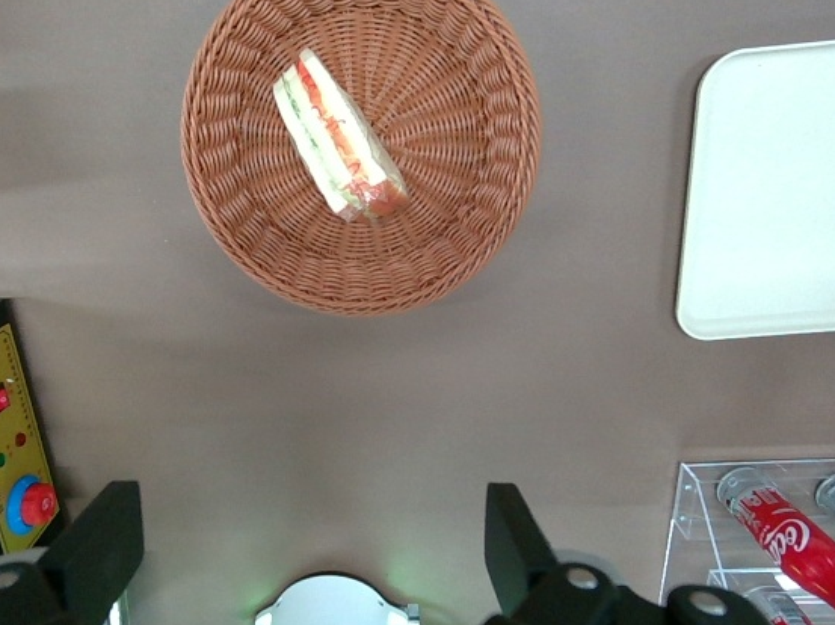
<question>What direction, left or right, puts the gripper in line with the basket @ (426,55)?</question>
<answer>right</answer>
<question>What depth does the camera see the basket @ (426,55) at? (in centimeters)</question>
<answer>48.9</answer>
<question>Seen from my wrist camera, is the basket @ (426,55) above or below my line, and how far? (in centimeters) Use signs: + is down.</question>
<answer>-20.3</answer>
